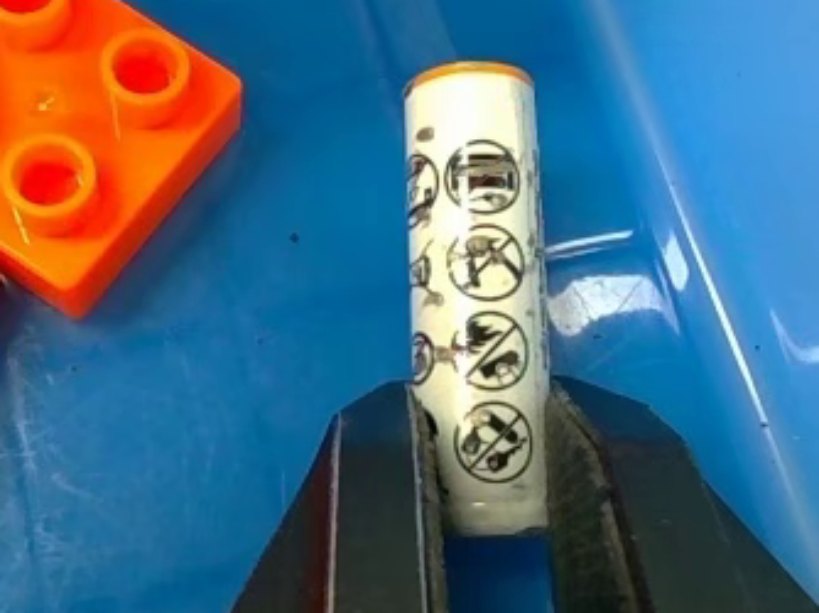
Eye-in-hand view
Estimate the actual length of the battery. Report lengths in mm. Around 50 millimetres, longest side.
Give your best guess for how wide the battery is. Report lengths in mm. Probably around 13 millimetres.
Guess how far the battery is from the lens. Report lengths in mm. Estimated at 98 millimetres.
